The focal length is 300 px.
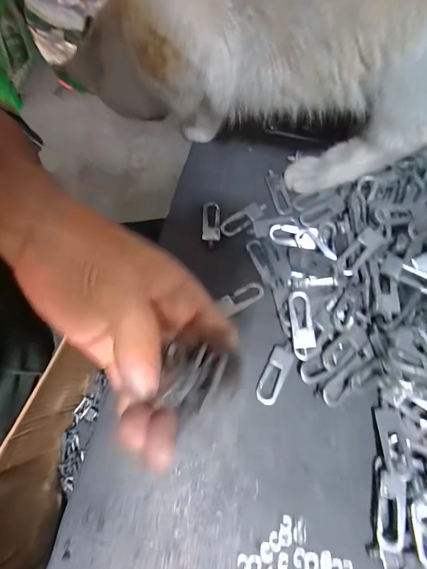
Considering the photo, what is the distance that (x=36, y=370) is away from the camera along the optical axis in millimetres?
289

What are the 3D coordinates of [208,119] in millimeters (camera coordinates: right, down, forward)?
(-4, -134, 241)

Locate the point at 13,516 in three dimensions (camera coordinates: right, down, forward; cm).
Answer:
(-20.5, 23.8, 30.6)

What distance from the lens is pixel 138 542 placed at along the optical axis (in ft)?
0.588

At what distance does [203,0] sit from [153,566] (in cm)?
30.6

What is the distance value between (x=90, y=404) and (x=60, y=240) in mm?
353

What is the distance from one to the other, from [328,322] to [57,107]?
1.630 m

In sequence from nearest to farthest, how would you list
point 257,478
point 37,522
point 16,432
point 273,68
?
point 273,68 < point 257,478 < point 16,432 < point 37,522

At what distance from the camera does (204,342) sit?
171mm

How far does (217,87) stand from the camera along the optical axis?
0.624ft

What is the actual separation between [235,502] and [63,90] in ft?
5.336

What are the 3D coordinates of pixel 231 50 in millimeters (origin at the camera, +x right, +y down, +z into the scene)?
(10, -126, 161)

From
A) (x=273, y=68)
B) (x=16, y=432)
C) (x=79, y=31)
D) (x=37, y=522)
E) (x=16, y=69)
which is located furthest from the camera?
(x=16, y=69)

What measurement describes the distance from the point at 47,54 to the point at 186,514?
1442mm

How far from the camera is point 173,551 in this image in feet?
0.583

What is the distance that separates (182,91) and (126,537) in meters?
0.291

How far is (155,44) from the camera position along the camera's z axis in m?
0.181

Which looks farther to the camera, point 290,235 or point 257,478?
point 290,235

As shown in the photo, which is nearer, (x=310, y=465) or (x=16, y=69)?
(x=310, y=465)

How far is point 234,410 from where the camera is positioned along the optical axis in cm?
20.1

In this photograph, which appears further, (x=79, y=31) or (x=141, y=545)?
(x=79, y=31)

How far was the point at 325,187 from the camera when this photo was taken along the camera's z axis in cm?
25.7

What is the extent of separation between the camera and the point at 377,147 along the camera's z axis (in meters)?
0.220
